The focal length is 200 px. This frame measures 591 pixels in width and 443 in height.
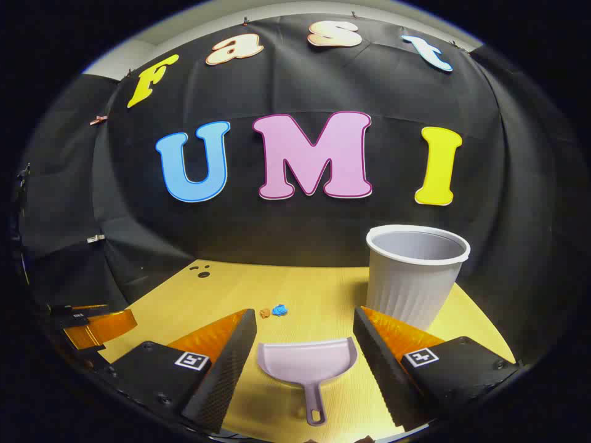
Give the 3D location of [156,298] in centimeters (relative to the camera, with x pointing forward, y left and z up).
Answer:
(53.4, 50.9, -31.2)

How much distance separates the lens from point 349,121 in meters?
0.59

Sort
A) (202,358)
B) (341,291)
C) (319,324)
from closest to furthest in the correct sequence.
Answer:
(202,358), (319,324), (341,291)

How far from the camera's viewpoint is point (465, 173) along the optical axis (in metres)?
0.56

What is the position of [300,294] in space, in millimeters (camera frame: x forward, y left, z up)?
(616, -16, -275)

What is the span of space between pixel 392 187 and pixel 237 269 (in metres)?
0.73

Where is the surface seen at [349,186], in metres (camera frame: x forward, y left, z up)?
(0.672, -0.190, 0.143)

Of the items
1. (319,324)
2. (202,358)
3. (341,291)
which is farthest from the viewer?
(341,291)

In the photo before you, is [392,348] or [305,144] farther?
[305,144]

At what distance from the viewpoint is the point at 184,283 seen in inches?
26.31

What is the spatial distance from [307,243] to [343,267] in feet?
0.64

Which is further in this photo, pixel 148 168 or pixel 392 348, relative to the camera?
pixel 148 168

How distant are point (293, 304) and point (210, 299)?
0.28 m

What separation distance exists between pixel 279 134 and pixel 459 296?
2.972ft

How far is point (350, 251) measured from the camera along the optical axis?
0.76 m

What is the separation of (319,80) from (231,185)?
574mm

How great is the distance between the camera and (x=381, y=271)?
35.5 cm

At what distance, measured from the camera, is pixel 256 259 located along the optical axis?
830 millimetres

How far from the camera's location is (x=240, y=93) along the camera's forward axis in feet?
1.91

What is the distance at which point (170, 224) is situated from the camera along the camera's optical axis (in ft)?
2.65

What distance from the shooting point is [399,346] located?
0.246 feet

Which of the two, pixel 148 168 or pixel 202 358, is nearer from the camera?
pixel 202 358

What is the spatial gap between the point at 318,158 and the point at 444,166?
0.50 metres
